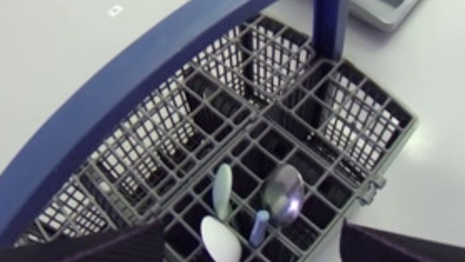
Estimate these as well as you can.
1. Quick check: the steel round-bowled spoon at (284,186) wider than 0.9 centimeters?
Yes
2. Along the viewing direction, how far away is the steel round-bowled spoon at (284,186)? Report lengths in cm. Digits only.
17.5
